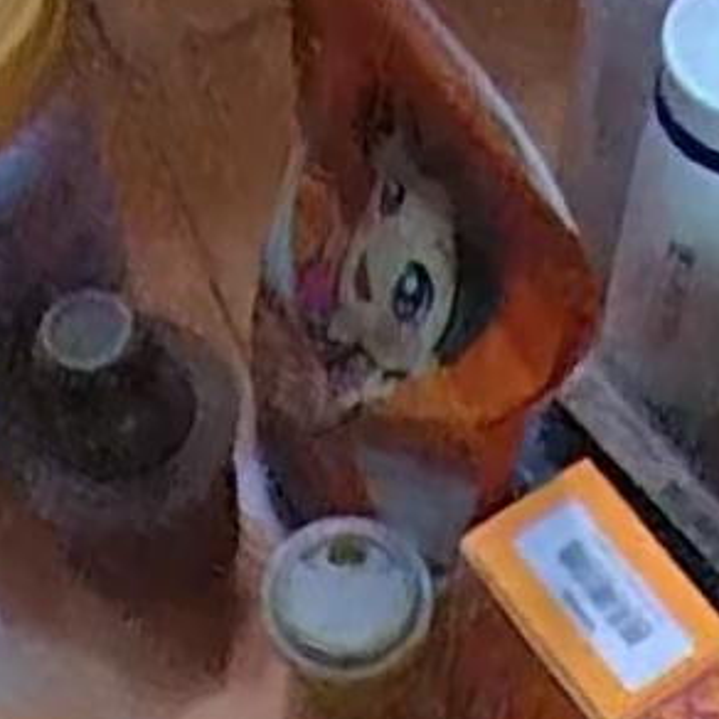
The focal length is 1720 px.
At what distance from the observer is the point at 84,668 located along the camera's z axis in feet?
2.088

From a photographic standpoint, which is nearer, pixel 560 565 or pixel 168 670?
pixel 560 565

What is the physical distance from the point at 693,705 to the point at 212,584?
223 mm

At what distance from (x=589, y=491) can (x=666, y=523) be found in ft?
0.442

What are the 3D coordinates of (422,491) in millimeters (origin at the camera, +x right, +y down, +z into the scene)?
(22, 46, 596)

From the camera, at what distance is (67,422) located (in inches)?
25.06

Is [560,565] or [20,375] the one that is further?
[20,375]

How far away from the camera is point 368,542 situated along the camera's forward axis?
605 millimetres

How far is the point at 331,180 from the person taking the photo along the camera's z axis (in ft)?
2.081

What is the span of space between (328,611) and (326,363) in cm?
9.0

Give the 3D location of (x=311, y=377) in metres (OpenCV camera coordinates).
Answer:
(-0.017, 0.007, 0.628)

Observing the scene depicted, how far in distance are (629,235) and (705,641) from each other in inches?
9.06

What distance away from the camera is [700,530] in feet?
2.114

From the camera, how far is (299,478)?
26.33 inches

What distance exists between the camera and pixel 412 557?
602 millimetres

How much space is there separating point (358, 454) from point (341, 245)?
76mm

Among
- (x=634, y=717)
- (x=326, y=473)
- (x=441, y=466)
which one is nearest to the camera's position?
(x=634, y=717)

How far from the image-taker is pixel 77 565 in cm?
63.9

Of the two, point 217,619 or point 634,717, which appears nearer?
point 634,717

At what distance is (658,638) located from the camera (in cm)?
50.4

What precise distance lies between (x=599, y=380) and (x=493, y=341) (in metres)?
0.109

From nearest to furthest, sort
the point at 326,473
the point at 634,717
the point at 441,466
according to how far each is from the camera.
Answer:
1. the point at 634,717
2. the point at 441,466
3. the point at 326,473

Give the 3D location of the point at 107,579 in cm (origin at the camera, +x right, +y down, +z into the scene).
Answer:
(-9.4, 8.2, 64.1)
